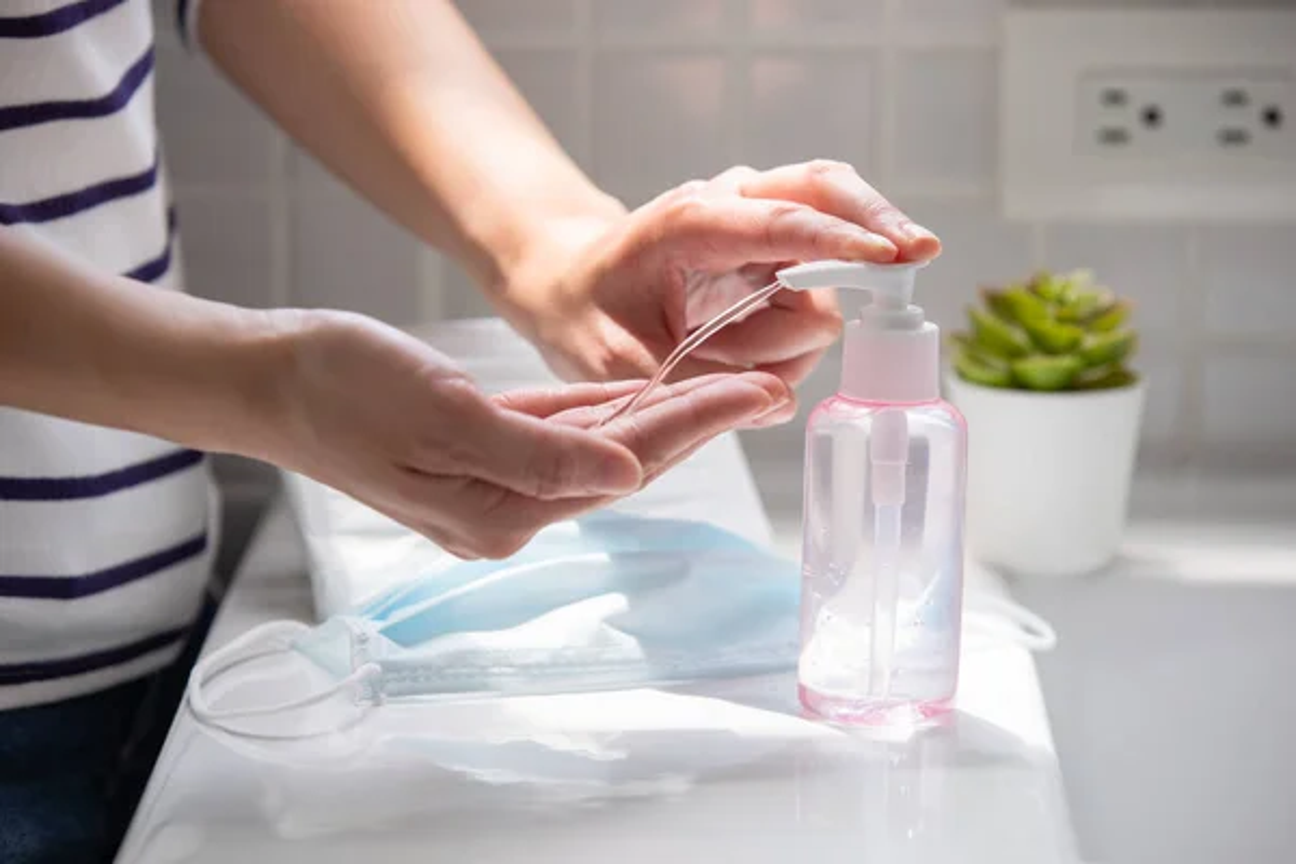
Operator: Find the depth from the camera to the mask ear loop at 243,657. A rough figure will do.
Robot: 888 mm
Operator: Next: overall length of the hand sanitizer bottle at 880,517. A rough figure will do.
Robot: 143 mm
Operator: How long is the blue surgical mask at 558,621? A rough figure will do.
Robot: 274 mm
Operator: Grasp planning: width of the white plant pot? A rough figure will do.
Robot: 70 mm
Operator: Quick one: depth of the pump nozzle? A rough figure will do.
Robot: 817 mm
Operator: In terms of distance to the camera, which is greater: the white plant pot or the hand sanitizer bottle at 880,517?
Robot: the white plant pot
